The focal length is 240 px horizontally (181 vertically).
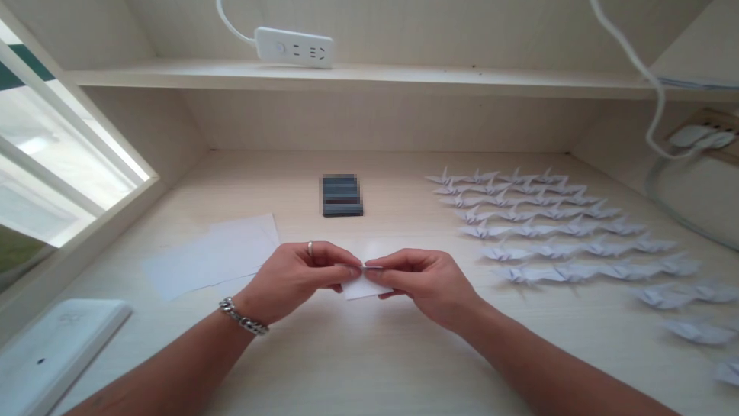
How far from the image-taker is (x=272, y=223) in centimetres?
39.6

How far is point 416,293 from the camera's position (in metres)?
0.222

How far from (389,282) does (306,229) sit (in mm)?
205

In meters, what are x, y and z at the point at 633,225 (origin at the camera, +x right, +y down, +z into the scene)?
(0.443, 0.041, 0.423)

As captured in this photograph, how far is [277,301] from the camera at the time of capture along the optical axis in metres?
0.200

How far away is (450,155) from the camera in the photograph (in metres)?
0.677

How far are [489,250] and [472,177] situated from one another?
0.816 ft

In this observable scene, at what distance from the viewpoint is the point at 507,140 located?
26.69 inches

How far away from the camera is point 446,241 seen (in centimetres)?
38.3

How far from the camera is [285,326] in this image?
0.265 meters

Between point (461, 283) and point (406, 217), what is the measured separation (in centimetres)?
21.0

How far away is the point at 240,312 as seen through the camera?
19.8 centimetres

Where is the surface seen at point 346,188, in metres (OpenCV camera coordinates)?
(-0.048, -0.051, 0.481)

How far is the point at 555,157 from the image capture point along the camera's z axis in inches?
27.09

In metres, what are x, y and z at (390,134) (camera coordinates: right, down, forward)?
(0.053, -0.258, 0.645)
